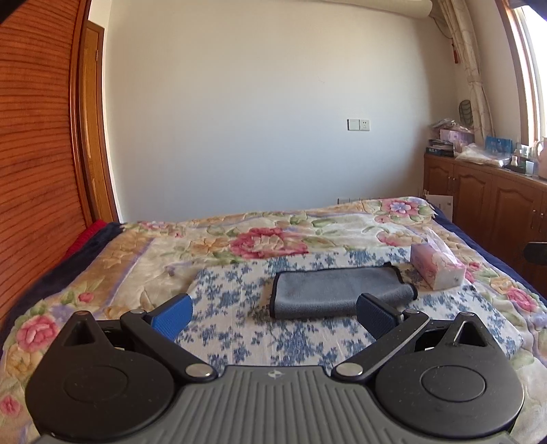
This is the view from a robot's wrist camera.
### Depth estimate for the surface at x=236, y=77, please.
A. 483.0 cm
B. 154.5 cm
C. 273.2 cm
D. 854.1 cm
B

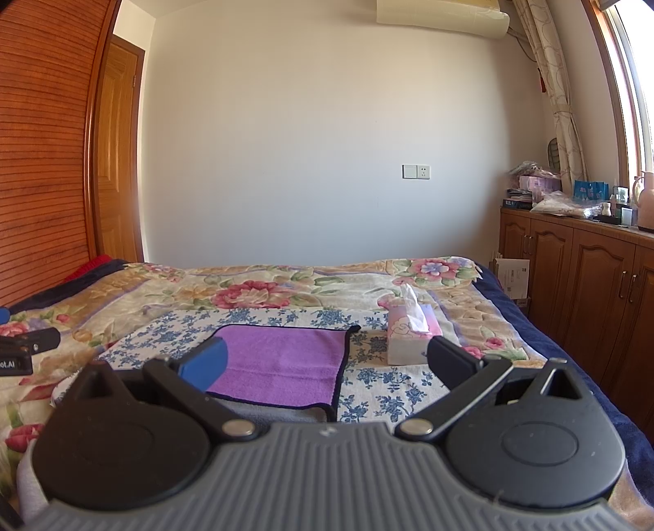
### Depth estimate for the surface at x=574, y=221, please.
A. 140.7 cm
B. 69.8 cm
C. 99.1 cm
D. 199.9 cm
C

